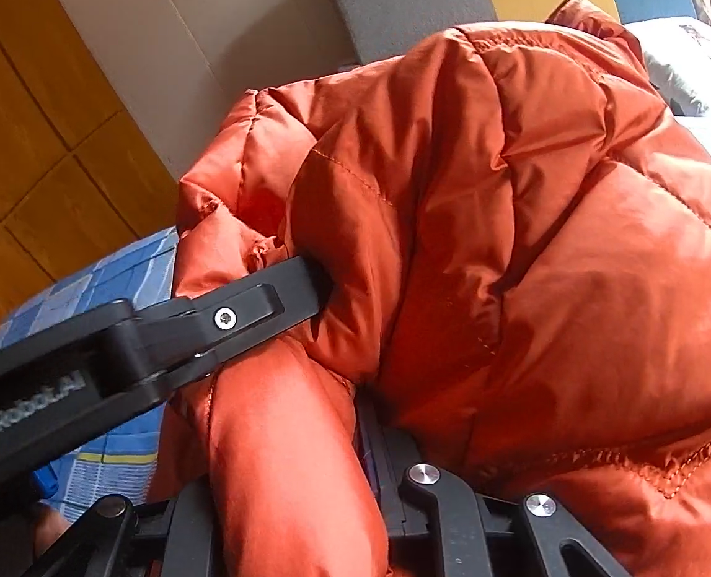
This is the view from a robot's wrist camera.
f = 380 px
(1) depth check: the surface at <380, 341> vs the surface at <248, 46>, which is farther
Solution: The surface at <248, 46>.
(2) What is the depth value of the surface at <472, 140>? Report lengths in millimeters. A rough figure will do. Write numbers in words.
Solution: Eighty-three millimetres.
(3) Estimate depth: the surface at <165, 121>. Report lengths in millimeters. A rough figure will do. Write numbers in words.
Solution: One thousand two hundred eighty-six millimetres.
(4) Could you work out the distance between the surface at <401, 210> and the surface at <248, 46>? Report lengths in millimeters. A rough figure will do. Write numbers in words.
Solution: One thousand three hundred twenty-seven millimetres.
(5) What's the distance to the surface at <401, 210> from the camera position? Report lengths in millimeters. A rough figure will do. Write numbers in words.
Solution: Ninety-seven millimetres.
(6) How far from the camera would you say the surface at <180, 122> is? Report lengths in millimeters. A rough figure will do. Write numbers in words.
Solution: One thousand two hundred eighty-eight millimetres.
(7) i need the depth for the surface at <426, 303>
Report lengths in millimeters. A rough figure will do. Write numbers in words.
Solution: Ninety-five millimetres.
